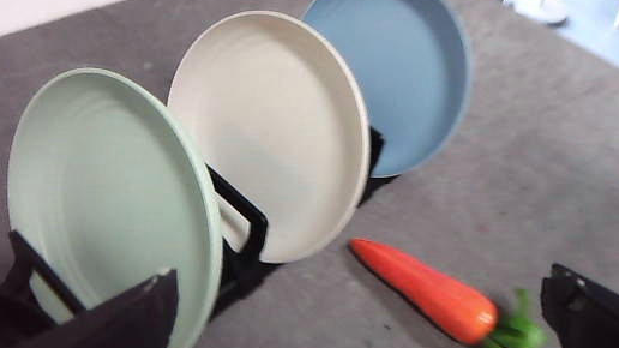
What's the sideways correction so the jaws line up with the carrot located at 427,293? A rough figure will do.
Right by 5 cm
Does the green plate located at 97,187 lie left or right of the jaws?
Left
Up or down, in the image from the gripper's camera, to point the fingers at the carrot located at 427,293?
Down
Suppose you drive the end effector forward by 20 cm. Would you still come up short of the carrot located at 427,293? Return a boolean.
True
